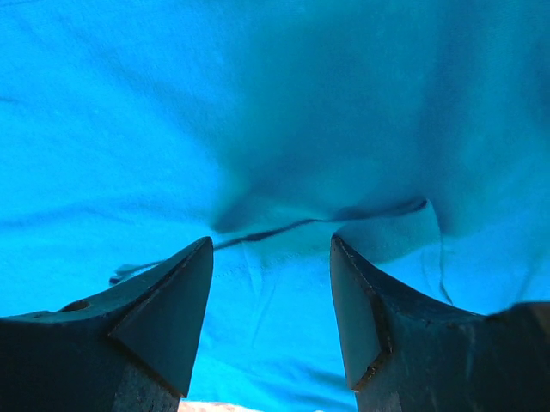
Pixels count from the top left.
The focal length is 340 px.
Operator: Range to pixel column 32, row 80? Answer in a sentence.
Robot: Along the camera's viewing axis, pixel column 32, row 80 is 4.7 inches out.
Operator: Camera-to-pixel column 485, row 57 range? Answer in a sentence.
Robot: Seen from the camera, pixel column 485, row 57 lies at a depth of 3.8 inches.
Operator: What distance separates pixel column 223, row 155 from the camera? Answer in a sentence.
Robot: The picture puts pixel column 223, row 155 at a depth of 5.2 inches.
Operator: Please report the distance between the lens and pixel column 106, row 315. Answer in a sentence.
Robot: The distance between the lens and pixel column 106, row 315 is 2.6 inches.
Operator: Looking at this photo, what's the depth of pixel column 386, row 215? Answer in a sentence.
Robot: Measured from the camera, pixel column 386, row 215 is 5.3 inches away.
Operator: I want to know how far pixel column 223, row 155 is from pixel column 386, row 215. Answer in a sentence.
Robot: From pixel column 223, row 155 to pixel column 386, row 215 it is 2.7 inches.
